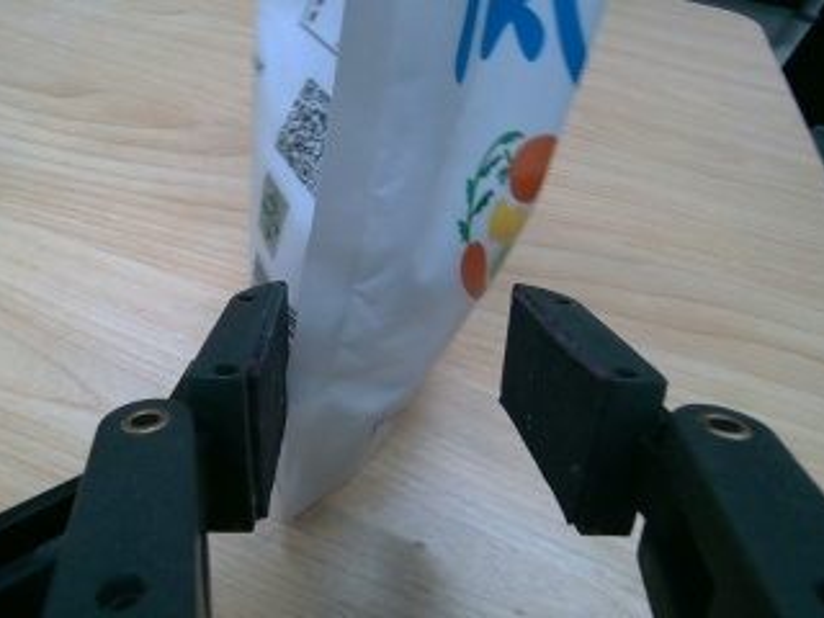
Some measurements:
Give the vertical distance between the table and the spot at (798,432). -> 0.0cm
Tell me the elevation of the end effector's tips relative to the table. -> 4.2cm
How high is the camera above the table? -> 12.9cm
